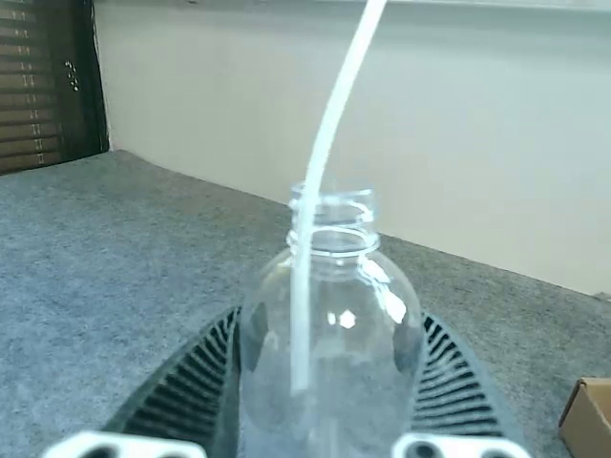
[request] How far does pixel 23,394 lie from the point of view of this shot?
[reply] It's roughly 25.8 cm from the lens.
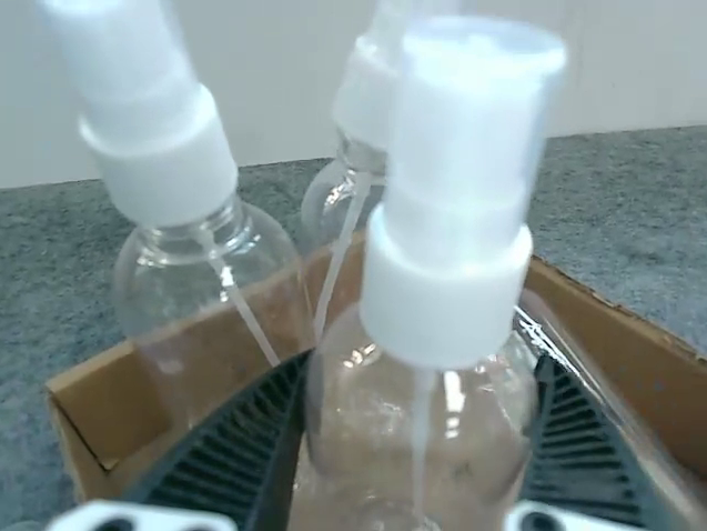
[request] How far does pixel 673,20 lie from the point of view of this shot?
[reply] It's roughly 28.8 cm from the lens.
